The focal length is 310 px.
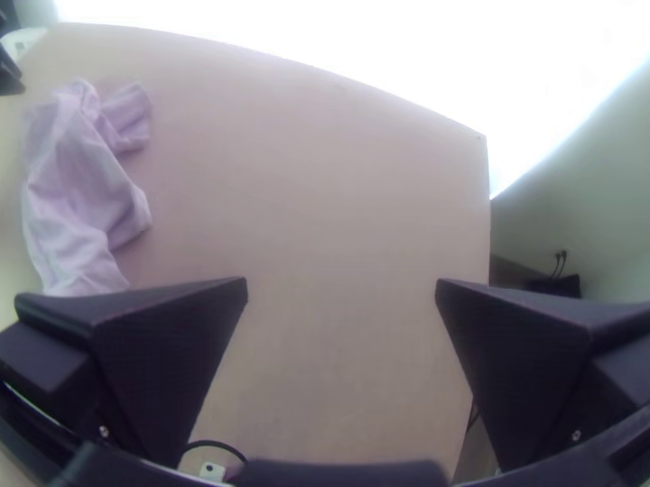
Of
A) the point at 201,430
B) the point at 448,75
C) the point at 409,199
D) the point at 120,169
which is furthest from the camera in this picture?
the point at 448,75

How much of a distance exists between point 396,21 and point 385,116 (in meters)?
0.291

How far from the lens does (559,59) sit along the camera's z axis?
0.463 metres

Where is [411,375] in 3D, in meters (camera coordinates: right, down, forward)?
(0.105, 0.169, 0.356)

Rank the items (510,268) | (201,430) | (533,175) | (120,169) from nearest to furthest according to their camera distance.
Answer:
(201,430) < (120,169) < (533,175) < (510,268)

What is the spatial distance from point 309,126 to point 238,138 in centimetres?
11.3

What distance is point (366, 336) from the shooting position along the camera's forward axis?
36.6cm

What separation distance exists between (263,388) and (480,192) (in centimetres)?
45.2

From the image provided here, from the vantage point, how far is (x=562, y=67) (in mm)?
474

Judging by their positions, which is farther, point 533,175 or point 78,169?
point 533,175

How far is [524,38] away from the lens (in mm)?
466

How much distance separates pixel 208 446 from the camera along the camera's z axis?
0.283m

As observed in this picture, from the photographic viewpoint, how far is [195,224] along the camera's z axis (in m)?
0.375

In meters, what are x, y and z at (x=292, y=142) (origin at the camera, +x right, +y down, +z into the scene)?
(-0.051, -0.152, 0.448)

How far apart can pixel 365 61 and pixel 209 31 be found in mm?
401

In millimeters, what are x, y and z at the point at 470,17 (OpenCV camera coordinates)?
(314, -484, 484)

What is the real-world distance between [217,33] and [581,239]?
1473 millimetres

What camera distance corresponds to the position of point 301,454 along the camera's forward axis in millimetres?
299

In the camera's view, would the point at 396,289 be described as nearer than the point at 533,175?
Yes

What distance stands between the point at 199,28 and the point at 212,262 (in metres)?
0.580

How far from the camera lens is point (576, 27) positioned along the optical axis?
37.3 centimetres

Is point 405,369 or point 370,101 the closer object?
point 405,369

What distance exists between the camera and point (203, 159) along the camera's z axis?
410 mm
